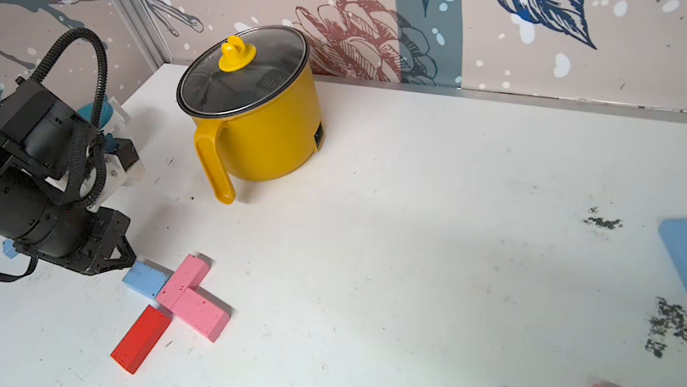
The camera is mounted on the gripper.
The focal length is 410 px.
Do you know how wide the yellow pot at (246, 92) is? Reply in plain English.
Answer:
Maybe 15 cm.
Checking: how far is the yellow pot at (246, 92) from my camera right now? Reply in plain English.
Answer:
Somewhere near 45 cm.
